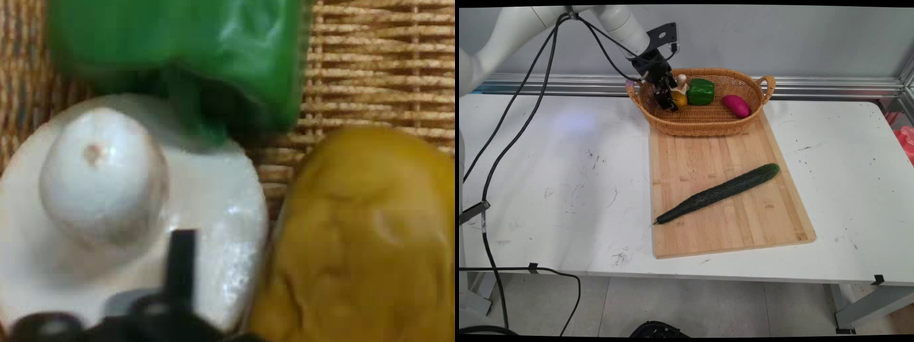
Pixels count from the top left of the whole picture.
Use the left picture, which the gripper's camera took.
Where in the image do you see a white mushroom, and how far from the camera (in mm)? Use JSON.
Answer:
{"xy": [123, 214], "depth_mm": 170}

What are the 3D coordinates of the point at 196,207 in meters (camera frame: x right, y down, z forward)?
(-0.008, 0.009, 0.204)

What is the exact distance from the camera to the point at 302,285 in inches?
7.12

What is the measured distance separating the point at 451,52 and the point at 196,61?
0.086 metres

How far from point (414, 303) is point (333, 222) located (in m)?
0.024

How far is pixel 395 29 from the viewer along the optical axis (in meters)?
0.235

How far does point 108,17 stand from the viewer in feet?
0.623

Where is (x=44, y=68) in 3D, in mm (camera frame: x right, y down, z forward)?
(-53, -30, 234)

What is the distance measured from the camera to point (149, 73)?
19.1 cm

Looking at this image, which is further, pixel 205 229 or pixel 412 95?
pixel 412 95

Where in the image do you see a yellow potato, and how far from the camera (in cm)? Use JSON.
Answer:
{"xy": [371, 246], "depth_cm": 17.8}

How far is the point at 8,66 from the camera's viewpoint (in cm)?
22.7

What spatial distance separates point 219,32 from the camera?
0.184m

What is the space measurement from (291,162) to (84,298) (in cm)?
7.2

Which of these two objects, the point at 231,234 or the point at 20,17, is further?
the point at 20,17

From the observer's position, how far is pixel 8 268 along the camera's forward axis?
0.669 ft

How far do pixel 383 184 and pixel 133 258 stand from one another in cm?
6.2

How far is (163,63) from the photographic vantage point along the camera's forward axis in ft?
0.612

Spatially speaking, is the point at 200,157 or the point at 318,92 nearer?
the point at 200,157
